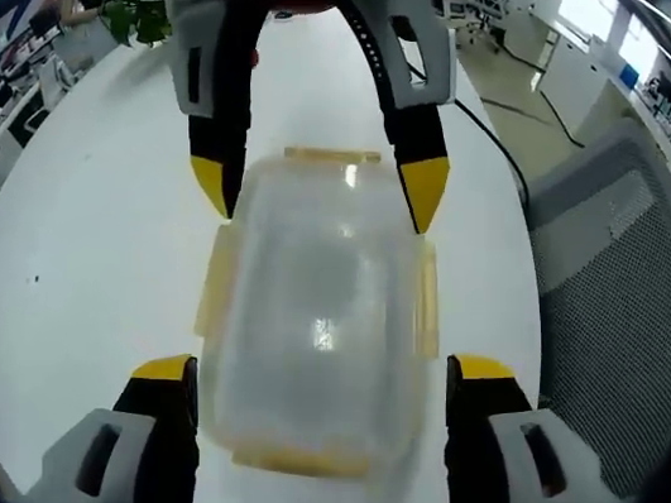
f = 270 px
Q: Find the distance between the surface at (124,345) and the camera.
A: About 17.5 centimeters.
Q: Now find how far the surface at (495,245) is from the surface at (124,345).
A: About 35.5 centimeters.
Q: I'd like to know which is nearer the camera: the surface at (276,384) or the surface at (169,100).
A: The surface at (276,384).
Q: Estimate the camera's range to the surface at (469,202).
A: About 23.8 centimeters.
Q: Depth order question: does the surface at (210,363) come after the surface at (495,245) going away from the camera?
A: Nope.
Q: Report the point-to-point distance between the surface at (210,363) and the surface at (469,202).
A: About 27.0 centimeters.
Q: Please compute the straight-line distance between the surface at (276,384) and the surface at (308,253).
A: About 10.6 centimeters.
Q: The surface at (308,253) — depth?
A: About 21.5 centimeters.
